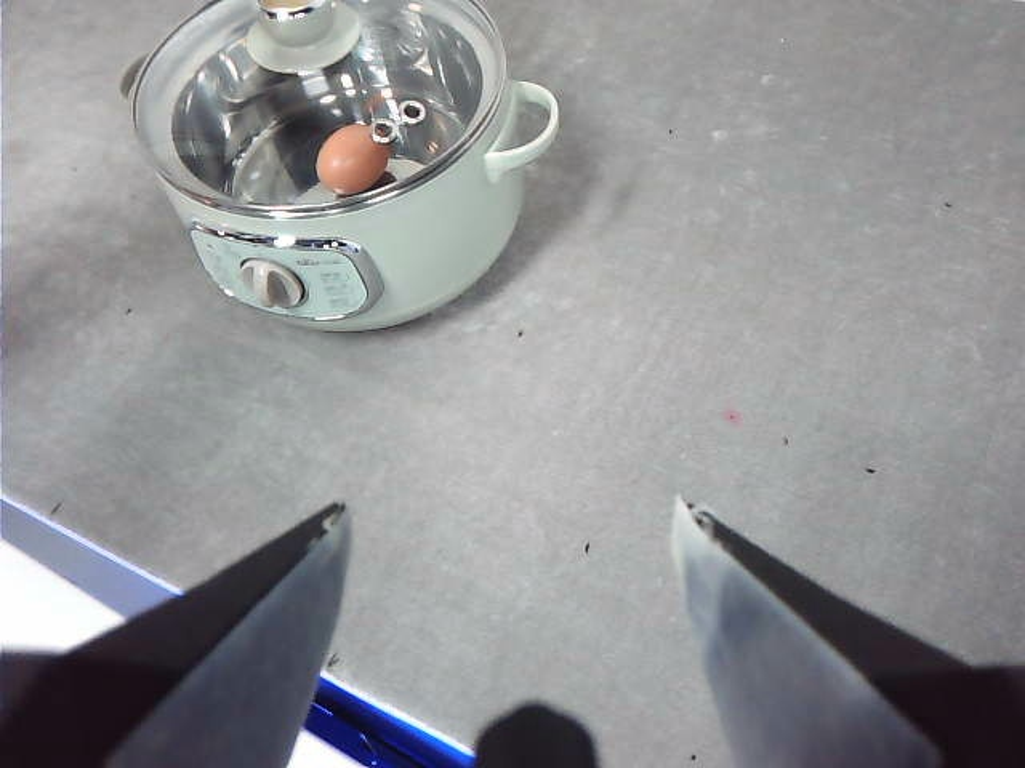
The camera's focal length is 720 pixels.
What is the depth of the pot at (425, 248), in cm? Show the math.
Physical size ≈ 22.4 cm
Opposite edges: (152, 165), (524, 165)
Size in the image = 524 − 152 = 372 px
Depth = focal length × physical size / size in the image = 720 × 22.4 / 372 = 43.4 cm
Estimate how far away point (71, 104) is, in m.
0.661
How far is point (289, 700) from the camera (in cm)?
10.1
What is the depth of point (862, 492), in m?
0.447
